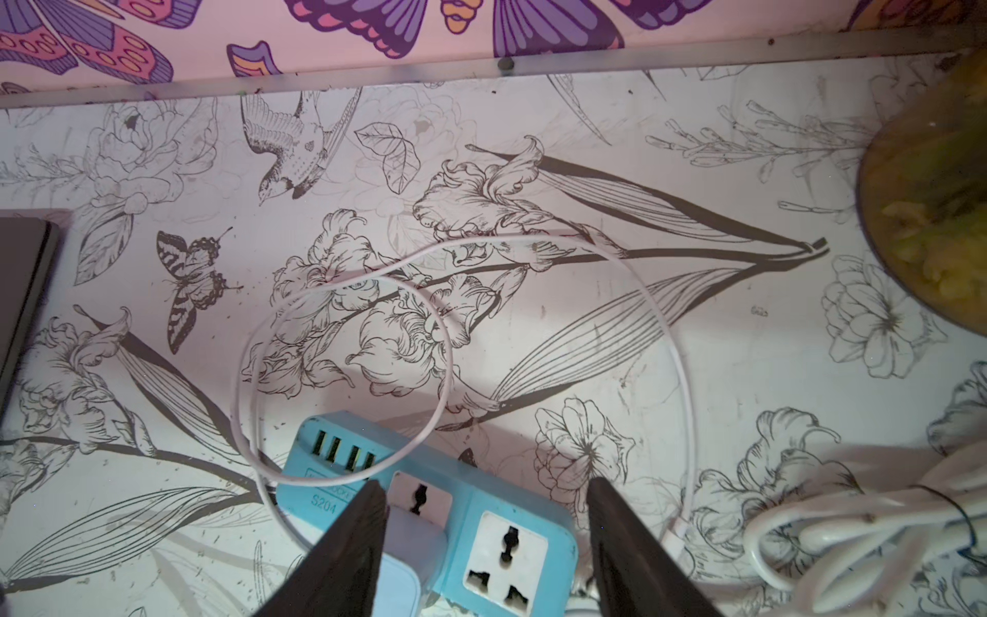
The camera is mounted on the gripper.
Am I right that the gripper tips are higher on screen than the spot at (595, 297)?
Nope.
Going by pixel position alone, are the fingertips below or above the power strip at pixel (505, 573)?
Above.
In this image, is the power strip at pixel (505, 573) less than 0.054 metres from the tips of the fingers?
Nope.
